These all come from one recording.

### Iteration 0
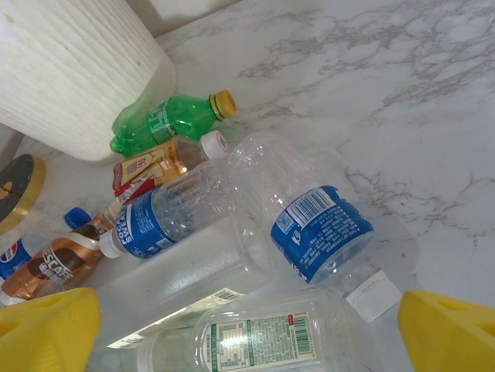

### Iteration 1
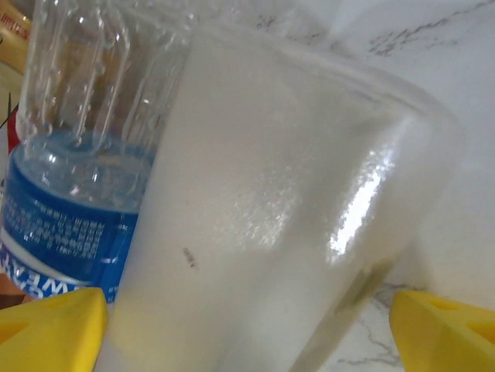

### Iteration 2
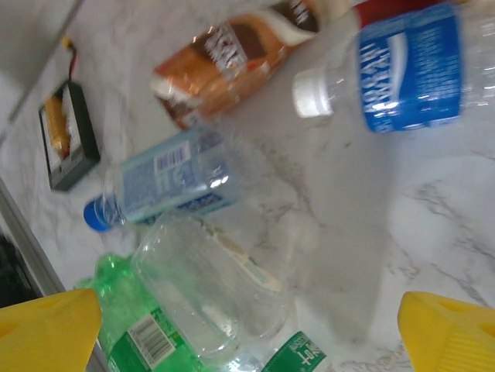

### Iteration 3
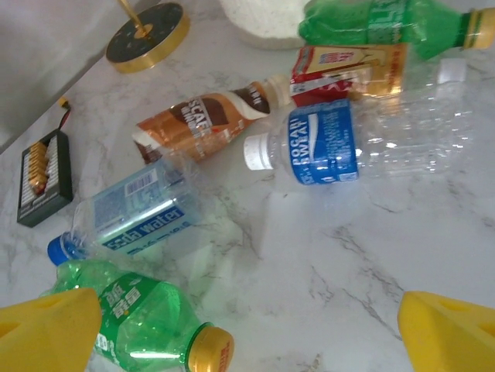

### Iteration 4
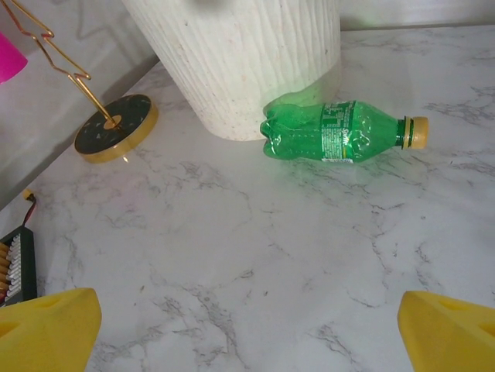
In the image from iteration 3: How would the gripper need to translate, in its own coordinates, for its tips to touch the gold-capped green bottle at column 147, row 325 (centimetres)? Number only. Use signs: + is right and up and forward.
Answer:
[-6.6, -9.1, +7.1]
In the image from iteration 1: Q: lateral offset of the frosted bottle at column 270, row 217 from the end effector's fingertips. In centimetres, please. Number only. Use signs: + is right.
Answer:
+0.7
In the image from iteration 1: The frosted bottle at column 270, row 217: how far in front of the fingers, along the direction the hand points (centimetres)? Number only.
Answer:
1.5
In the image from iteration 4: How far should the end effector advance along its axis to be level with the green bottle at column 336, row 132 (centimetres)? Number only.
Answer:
21.9
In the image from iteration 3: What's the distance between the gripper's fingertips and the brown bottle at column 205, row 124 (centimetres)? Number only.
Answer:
21.9
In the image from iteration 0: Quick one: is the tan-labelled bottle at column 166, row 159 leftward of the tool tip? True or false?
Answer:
True.
